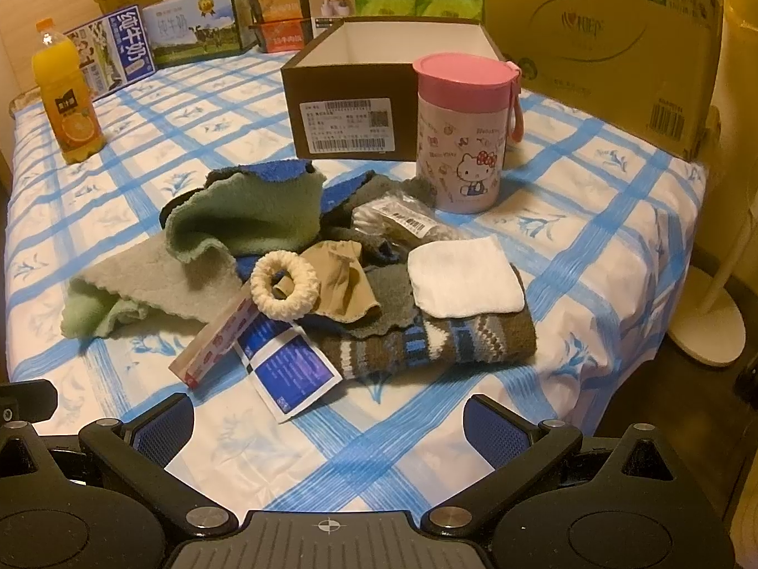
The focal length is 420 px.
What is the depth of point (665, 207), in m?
0.354
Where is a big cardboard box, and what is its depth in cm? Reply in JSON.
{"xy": [620, 40], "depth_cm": 39.6}
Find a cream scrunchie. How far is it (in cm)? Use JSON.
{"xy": [278, 261], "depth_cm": 27.1}
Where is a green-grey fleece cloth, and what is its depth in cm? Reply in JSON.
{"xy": [260, 208], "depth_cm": 30.0}
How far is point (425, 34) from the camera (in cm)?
60.2
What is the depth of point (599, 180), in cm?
39.9
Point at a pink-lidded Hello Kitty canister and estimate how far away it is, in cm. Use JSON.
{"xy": [469, 95], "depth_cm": 29.3}
